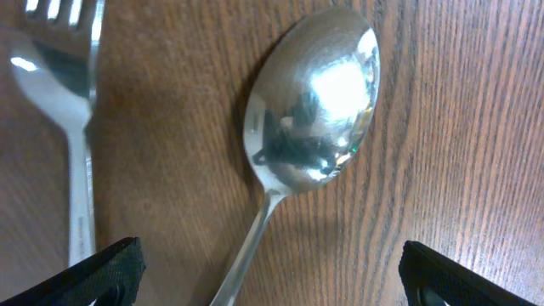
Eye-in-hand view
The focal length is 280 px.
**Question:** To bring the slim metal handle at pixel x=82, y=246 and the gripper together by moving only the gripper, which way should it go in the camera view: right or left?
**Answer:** left

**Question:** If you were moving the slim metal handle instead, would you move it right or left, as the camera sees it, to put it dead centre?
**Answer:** right

